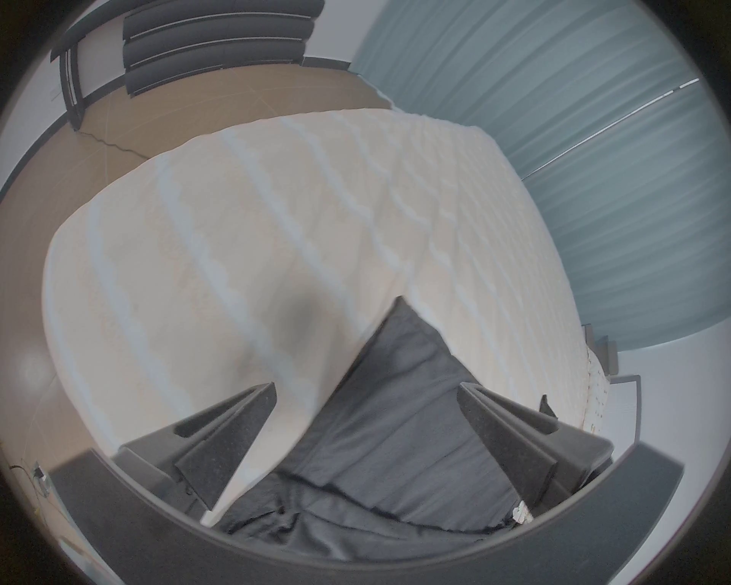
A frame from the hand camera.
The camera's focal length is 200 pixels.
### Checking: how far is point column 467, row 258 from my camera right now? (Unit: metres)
around 0.286 metres

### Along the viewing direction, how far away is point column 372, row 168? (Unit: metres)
around 0.237 metres

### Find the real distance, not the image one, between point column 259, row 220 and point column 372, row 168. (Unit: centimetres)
around 16.6 centimetres

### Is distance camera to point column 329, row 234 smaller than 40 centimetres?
yes

